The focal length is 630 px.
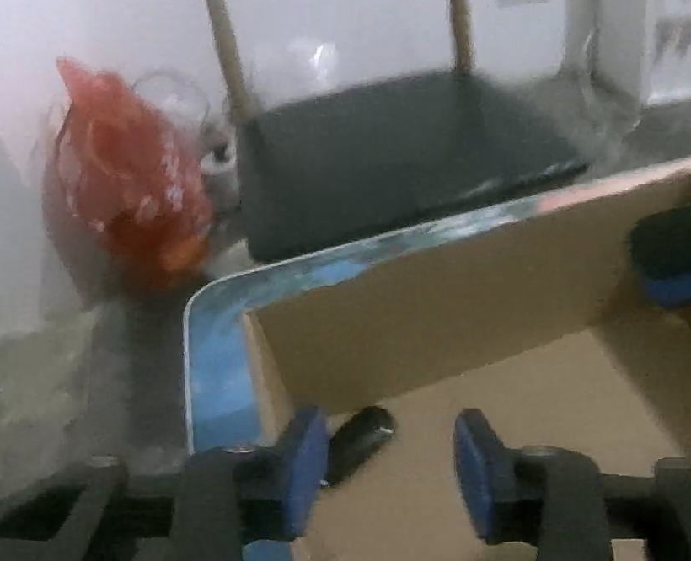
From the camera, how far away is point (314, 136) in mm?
781

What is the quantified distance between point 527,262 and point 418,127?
1.435ft

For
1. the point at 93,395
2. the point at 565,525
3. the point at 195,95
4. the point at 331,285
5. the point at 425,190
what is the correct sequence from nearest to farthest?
the point at 565,525 → the point at 331,285 → the point at 425,190 → the point at 93,395 → the point at 195,95

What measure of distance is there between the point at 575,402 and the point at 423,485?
109mm

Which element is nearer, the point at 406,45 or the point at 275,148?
the point at 275,148

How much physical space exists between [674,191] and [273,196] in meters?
0.44

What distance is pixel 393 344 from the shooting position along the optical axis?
1.229 feet

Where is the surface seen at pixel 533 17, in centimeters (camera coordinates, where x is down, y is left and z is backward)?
(-74.0, -51.9, -160.3)

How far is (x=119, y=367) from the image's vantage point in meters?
1.12

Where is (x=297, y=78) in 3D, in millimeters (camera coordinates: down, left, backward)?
(-527, 131, -1592)

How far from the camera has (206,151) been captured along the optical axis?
1.44 m

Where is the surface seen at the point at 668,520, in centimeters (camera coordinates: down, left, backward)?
(3.3, -4.4, -7.4)

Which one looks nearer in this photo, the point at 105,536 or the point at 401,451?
the point at 105,536

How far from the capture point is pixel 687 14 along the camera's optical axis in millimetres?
1368

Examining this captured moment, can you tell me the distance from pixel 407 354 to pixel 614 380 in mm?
136

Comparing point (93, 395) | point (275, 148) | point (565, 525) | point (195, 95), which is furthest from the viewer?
point (195, 95)

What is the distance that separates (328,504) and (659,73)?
62.16 inches

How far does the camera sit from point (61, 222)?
1.17 meters

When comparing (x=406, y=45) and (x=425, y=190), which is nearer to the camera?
(x=425, y=190)

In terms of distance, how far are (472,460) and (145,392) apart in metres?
1.04

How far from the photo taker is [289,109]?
861mm

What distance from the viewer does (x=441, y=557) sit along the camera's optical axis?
311mm

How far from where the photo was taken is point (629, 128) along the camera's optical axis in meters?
1.42
